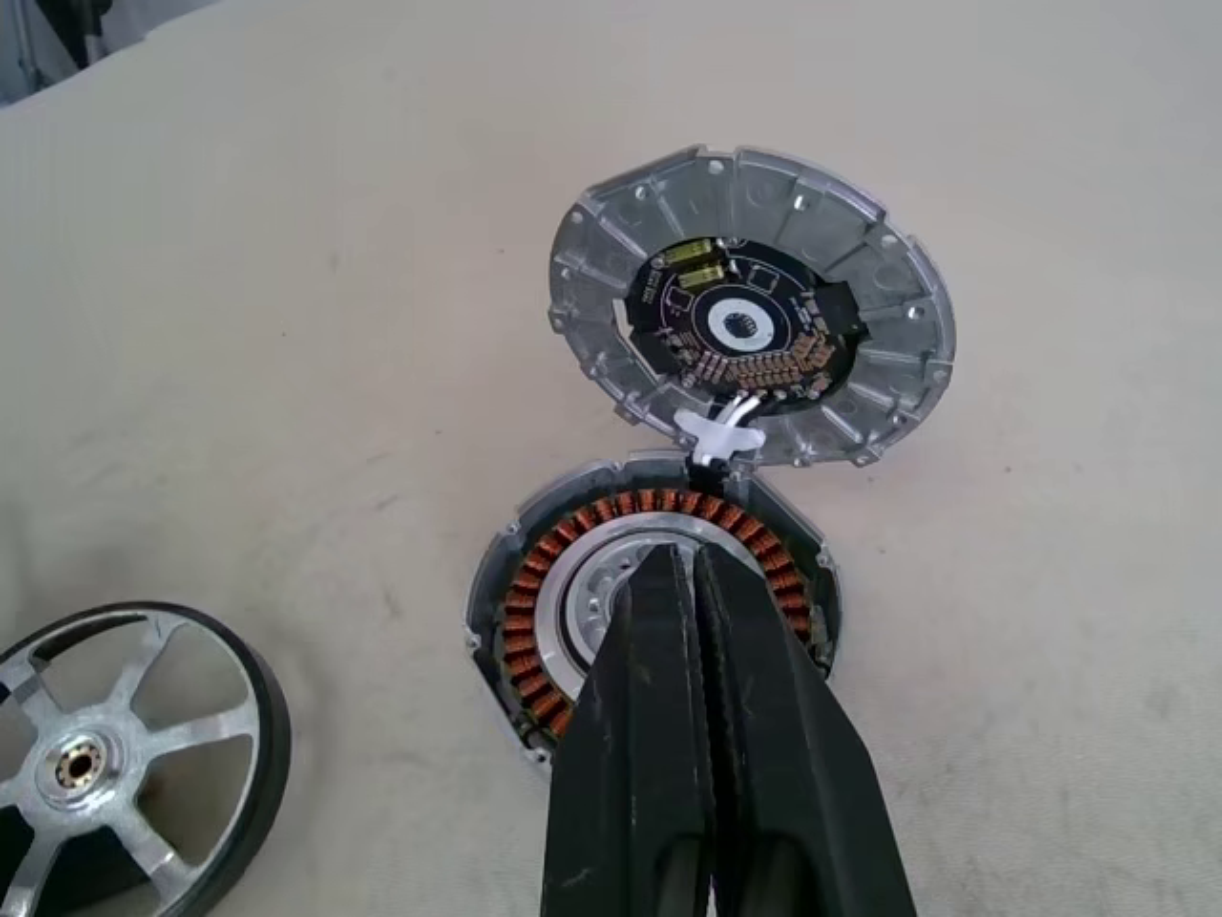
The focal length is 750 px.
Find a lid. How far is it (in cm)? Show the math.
Position in the image: (749, 304)
Endpoints: (550, 306), (949, 306)
Size in the image = 949 - 550 = 399 px
Actual size ~ 9.0 cm
Distance from the camera = focal length * actual size / size in the image = 750 * 9.0 / 399 = 16.9 cm
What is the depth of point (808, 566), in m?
0.18
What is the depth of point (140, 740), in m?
0.18
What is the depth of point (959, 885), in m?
0.16
